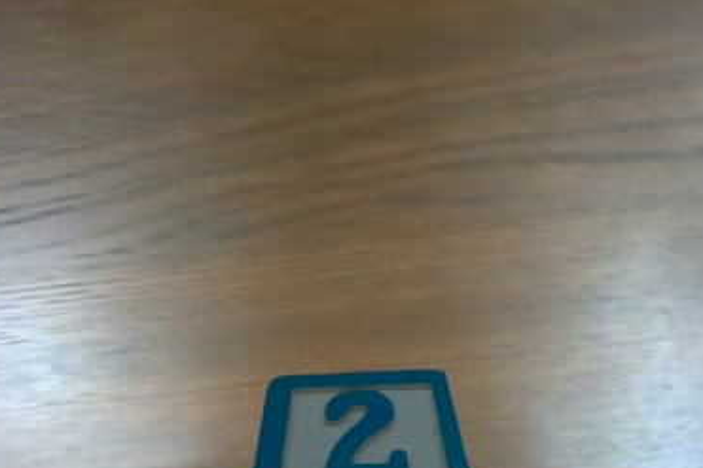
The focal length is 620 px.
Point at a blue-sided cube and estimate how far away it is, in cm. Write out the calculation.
Location: (359, 446)
Edges: (260, 441), (459, 435)
Span in pixels = √((459 − 260)² + (441 − 435)²) = 199 px
Real span ≈ 2.9 cm
Depth = focal length × real span / span in pixels = 620 × 2.9 / 199 = 9.0 cm
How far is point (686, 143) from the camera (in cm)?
17.3
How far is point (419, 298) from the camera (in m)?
0.20
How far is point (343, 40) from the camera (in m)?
0.15
